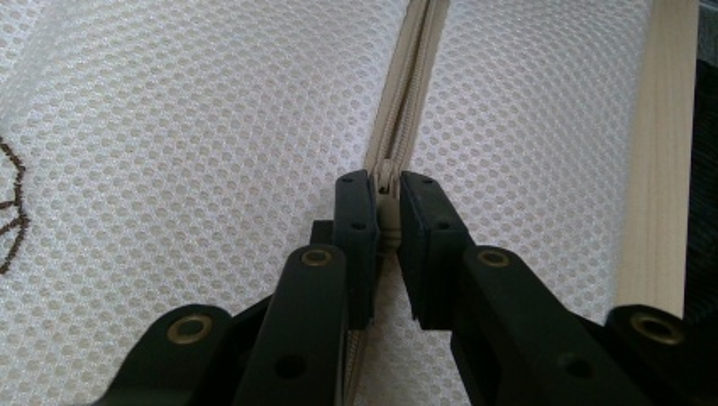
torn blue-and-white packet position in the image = Torn blue-and-white packet not found
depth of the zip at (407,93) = 114 mm
